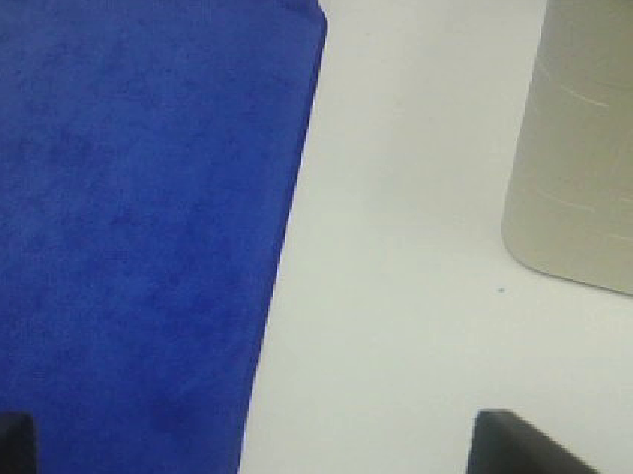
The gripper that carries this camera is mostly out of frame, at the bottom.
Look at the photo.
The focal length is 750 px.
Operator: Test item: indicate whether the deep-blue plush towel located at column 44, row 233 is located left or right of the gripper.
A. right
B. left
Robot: B
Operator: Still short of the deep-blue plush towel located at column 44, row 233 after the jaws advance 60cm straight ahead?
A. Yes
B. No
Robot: B
